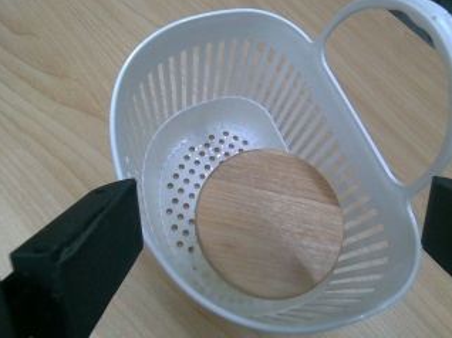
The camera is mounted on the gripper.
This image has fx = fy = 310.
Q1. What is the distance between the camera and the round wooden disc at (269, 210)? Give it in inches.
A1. Its depth is about 5.4in.

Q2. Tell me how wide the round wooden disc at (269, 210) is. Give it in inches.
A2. I'd say 2.6in.

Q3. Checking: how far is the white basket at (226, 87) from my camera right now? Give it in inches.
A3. Approximately 8.6in.

